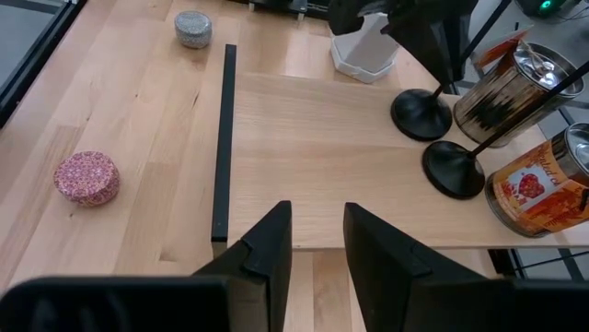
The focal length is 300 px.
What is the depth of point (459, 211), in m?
0.289
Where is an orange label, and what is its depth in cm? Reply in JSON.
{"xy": [538, 195], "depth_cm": 25.6}
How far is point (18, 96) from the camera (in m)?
0.415
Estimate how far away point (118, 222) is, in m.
0.358
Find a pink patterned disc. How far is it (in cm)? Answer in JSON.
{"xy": [86, 173], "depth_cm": 34.0}
